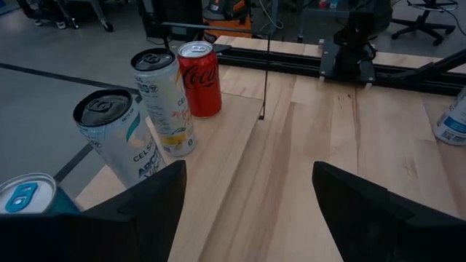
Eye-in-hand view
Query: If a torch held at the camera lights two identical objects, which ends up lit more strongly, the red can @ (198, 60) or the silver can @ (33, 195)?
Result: The silver can
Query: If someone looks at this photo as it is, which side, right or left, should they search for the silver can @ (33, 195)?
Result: Left
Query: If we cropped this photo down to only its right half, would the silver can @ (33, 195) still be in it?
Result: No
